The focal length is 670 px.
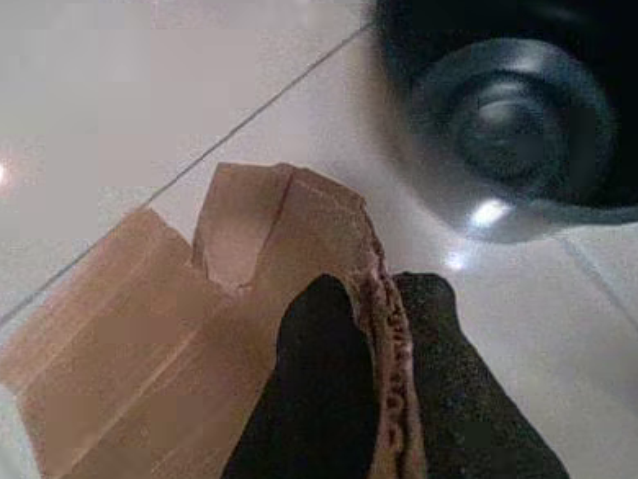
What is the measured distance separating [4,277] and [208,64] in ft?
0.988

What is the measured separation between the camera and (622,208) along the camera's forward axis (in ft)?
1.284

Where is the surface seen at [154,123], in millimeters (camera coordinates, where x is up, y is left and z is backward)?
(117, 167, -674)

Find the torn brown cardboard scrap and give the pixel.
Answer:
(162, 414)

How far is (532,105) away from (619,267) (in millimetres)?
174

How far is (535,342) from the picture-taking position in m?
0.623

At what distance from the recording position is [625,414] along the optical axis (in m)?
0.610

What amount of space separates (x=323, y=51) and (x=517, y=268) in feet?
0.935

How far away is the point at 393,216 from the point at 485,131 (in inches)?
4.72

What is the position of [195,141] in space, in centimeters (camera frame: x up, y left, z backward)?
(9.8, 12.4, -66.7)

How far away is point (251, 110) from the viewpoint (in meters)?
0.666

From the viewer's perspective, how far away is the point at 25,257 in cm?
67.2

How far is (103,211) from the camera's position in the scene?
667mm

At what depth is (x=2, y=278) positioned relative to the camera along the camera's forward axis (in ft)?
2.212

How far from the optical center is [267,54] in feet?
2.198
